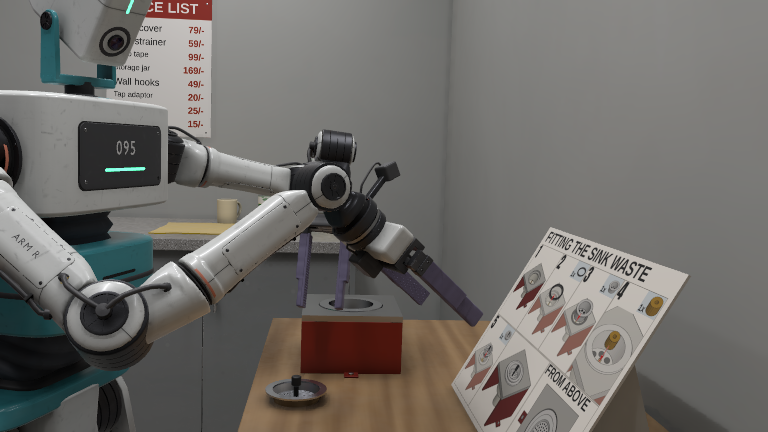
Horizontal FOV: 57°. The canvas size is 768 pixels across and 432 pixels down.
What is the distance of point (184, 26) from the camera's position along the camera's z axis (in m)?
2.86

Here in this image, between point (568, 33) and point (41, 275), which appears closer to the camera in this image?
point (41, 275)

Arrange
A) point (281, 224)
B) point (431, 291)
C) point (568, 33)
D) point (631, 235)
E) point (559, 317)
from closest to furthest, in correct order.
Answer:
point (281, 224), point (559, 317), point (631, 235), point (568, 33), point (431, 291)

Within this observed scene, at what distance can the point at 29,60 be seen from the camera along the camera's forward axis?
2.83 m

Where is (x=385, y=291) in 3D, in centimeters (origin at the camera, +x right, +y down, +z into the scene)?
(0.6, 32.7, 303.9)

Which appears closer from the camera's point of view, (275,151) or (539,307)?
(539,307)

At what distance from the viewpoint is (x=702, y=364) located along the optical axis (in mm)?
944

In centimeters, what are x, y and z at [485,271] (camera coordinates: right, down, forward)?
(32.1, 17.6, 222.2)

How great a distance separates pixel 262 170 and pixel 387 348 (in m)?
0.45

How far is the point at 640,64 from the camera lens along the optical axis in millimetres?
1156

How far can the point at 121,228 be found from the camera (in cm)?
254.4

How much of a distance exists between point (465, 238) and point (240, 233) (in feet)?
5.85

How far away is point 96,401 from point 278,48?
201.6cm

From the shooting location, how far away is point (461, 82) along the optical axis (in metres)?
2.71

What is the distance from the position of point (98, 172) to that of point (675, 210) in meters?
0.83

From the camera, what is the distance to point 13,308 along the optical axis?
0.96 meters

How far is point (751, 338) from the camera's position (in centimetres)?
83.8

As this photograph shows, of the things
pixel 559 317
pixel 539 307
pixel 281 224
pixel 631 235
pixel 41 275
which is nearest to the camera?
pixel 41 275

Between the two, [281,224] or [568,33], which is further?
[568,33]

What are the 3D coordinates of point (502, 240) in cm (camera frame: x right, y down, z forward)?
(34.1, 7.0, 202.1)

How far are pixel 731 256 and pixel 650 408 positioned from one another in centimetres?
32.3

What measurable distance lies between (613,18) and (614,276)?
62.0 centimetres

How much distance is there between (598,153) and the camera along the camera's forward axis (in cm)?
132.4
